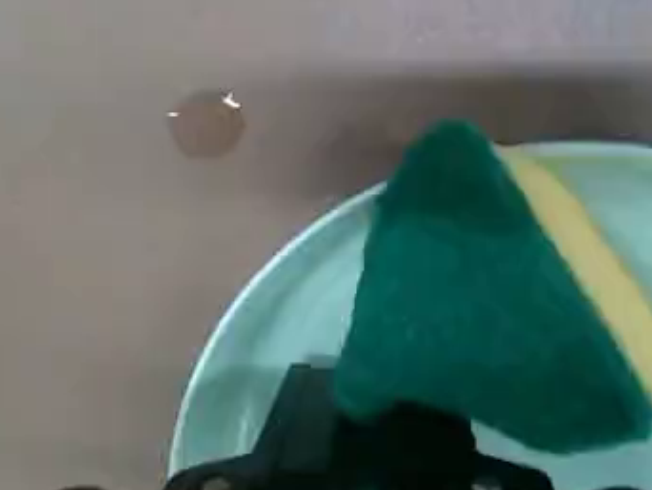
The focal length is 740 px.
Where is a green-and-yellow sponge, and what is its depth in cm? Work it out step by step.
Position in the image: (485, 298)
Opposite edges: (494, 430), (542, 164)
Size in pixels = sqrt((542 - 494)^2 + (430 - 164)^2) = 270 px
Physical size: about 5.1 cm
Depth = focal length * physical size / size in pixels = 740 * 5.1 / 270 = 14.0 cm
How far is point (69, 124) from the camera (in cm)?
18.1
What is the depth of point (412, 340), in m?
0.129
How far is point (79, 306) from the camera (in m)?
0.189
